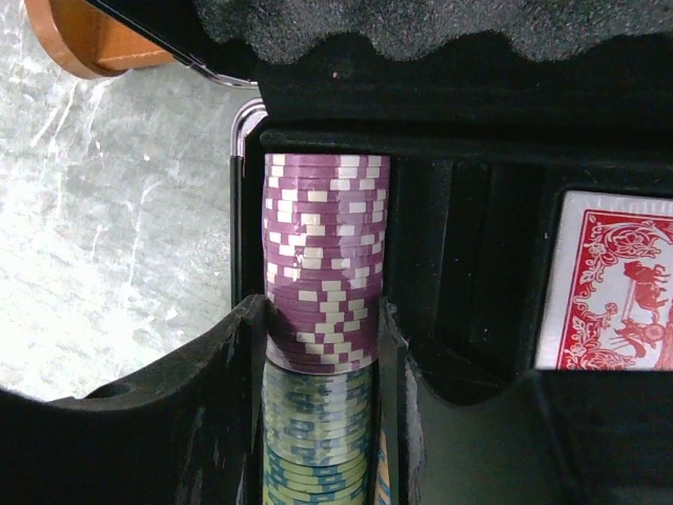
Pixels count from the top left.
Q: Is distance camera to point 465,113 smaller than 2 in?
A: no
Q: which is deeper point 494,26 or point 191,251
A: point 191,251
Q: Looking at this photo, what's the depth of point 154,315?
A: about 8.6 in
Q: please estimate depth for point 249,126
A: about 5.8 in
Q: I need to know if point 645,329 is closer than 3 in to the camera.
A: no
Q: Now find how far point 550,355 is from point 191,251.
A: about 5.9 in
